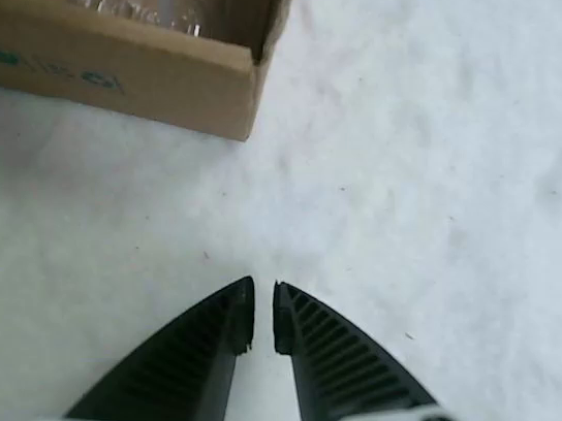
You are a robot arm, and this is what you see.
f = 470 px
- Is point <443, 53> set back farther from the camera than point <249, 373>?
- Yes.
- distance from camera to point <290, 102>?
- 0.205 m.
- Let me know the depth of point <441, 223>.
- 0.206 m.
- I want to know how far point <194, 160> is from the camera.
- 0.197 m.
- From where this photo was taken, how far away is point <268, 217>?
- 0.197 m.
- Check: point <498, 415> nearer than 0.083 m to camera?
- No.
